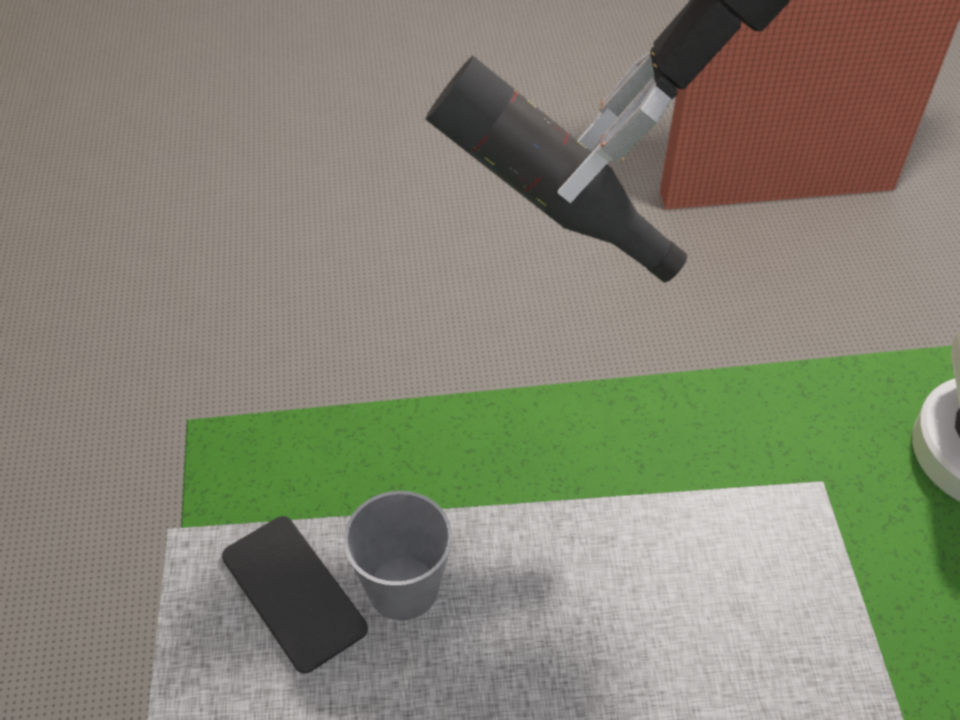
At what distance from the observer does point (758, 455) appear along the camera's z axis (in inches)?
41.41

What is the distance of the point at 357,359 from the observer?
2047mm

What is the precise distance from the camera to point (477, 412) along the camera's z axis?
1083 millimetres

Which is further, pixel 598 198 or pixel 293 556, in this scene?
pixel 293 556

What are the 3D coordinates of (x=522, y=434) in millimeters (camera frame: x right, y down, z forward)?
(41, 71, 1067)

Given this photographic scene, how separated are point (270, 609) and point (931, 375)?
68.2 cm

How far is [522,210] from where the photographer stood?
2306 mm

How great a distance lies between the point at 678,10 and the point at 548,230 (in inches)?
34.22

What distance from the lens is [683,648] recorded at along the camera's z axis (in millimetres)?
926

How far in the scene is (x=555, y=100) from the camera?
254.2 centimetres

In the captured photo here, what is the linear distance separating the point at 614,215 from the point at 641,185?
1537 mm

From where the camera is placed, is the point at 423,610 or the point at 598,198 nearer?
the point at 598,198

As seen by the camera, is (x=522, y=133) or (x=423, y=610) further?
(x=423, y=610)

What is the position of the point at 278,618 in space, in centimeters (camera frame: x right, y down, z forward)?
(-16.9, 21.7, 93.3)

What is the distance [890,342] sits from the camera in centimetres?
207.8

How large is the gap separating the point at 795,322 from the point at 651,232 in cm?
131.5

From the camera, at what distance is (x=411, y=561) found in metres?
0.972
